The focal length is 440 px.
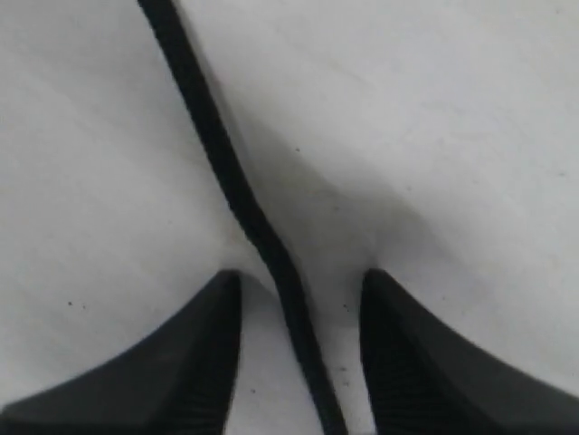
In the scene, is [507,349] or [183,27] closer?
[183,27]

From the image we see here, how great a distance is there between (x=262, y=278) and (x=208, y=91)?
55 mm

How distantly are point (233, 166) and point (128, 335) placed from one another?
61 mm

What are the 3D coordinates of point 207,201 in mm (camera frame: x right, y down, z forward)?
(-22, 1, 124)

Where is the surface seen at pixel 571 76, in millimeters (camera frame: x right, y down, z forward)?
(76, -33, 120)

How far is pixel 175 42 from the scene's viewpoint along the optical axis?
0.363ft

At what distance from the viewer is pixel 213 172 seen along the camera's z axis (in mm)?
122

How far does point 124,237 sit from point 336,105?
0.227 ft

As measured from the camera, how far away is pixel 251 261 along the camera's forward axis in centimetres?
12.9

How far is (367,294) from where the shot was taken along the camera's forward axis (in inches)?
4.74

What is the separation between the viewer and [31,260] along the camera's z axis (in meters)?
0.126

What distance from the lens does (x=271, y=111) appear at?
118mm

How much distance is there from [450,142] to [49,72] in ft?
0.347

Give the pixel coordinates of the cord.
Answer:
(272, 249)

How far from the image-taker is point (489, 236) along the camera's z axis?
131 millimetres

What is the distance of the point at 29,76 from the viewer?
4.43 inches
